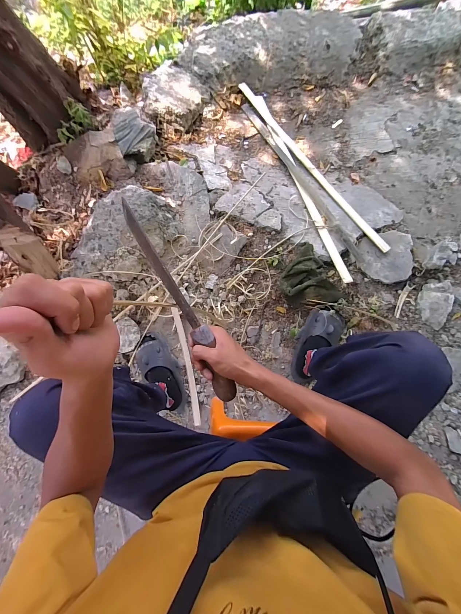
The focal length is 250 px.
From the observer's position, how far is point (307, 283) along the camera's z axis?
840 millimetres

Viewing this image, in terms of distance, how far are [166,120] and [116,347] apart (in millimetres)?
1111

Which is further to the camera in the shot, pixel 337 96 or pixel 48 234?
pixel 337 96

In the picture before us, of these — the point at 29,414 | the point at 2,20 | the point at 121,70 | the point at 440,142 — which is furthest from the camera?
the point at 121,70

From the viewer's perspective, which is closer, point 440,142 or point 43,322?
point 43,322

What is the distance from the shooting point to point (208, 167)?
100.8 cm

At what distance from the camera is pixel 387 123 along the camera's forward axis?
1.149 m

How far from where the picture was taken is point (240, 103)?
1146 mm

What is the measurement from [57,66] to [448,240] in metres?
1.546

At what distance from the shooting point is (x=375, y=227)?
0.996 metres

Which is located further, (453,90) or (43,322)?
(453,90)

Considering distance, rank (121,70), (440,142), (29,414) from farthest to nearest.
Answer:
1. (121,70)
2. (440,142)
3. (29,414)

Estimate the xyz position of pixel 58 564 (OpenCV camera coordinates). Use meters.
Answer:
(-0.181, 0.272, 0.262)

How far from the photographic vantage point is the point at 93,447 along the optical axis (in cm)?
32.2

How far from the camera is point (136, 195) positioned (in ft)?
2.685

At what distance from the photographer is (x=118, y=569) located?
315 millimetres

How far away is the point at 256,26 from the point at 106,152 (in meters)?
0.941

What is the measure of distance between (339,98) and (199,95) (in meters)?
0.664

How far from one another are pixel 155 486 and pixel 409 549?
1.381ft

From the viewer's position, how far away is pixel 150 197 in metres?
0.839

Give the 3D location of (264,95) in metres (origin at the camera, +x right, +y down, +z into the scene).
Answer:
(0.159, -0.987, 1.160)

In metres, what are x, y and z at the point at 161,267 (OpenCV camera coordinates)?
(-0.121, -0.068, 0.434)

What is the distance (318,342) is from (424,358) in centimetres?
48.9
